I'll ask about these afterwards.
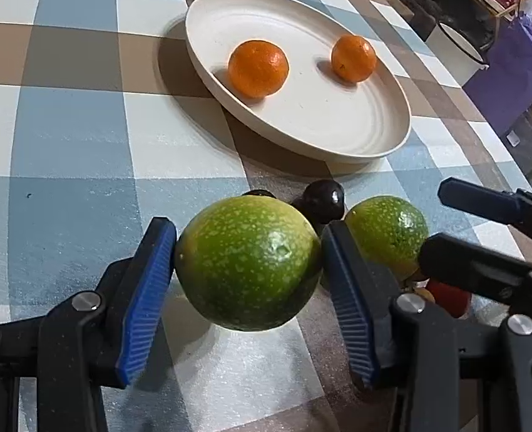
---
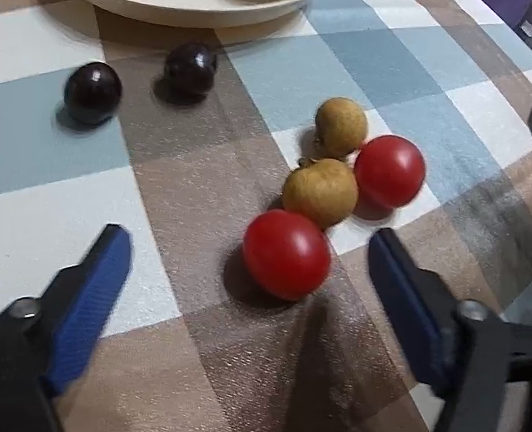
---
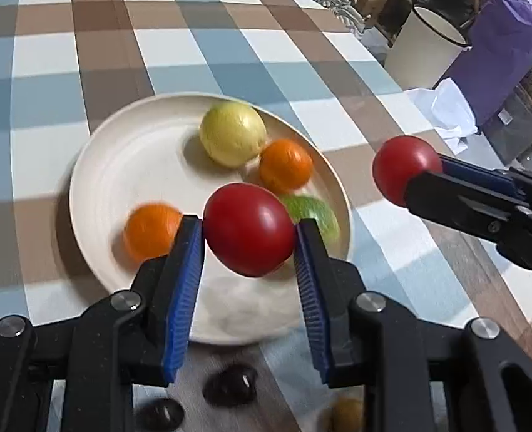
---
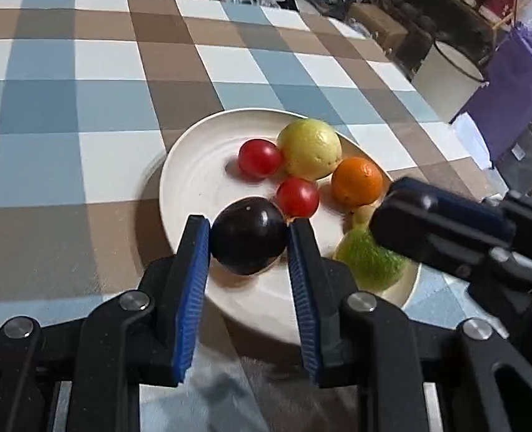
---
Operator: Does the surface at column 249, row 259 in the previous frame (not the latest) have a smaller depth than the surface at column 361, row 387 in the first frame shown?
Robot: yes
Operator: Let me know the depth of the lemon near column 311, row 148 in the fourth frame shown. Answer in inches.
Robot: 10.9in
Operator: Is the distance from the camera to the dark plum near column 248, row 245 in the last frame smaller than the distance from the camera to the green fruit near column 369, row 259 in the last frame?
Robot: yes
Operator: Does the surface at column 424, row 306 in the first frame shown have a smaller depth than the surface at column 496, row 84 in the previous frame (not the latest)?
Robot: yes
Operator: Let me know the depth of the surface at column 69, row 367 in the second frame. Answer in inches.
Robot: 2.8in
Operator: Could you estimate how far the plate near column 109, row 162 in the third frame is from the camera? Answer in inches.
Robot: 10.0in
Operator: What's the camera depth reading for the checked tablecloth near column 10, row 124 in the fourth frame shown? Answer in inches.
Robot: 9.2in
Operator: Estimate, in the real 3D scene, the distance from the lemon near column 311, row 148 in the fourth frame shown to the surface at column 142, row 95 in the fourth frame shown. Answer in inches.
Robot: 5.9in
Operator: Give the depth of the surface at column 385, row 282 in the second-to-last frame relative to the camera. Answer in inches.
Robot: 11.7in
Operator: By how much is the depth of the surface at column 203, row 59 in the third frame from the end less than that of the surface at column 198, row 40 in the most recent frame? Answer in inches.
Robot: 8.8in
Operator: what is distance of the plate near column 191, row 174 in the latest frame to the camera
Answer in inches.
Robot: 10.4in
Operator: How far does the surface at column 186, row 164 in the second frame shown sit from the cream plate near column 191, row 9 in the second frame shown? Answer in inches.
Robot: 2.9in
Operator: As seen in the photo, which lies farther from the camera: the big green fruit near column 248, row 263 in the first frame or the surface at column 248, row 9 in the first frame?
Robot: the surface at column 248, row 9 in the first frame
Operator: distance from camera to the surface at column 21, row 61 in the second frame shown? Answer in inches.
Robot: 6.2in
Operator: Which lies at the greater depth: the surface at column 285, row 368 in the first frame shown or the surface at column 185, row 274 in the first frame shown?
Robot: the surface at column 285, row 368 in the first frame shown
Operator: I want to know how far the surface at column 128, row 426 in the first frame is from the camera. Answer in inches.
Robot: 5.1in
